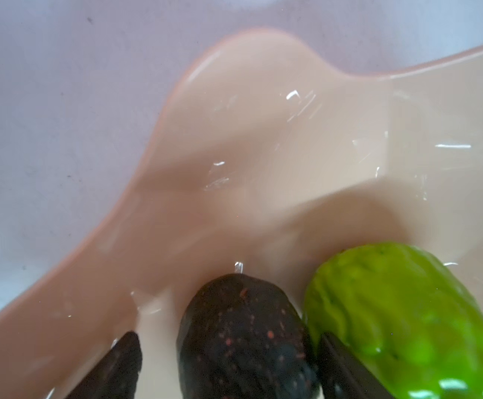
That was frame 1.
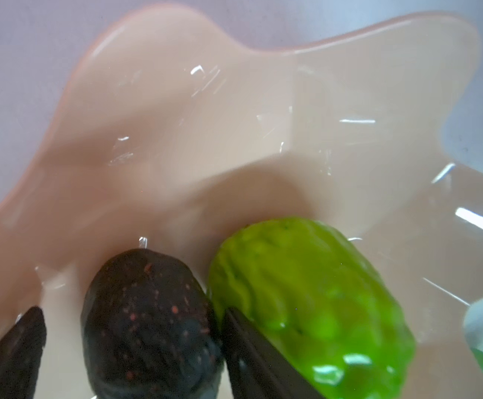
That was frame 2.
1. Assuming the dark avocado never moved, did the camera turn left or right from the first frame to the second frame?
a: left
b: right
b
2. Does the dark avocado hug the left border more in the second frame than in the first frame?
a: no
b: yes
b
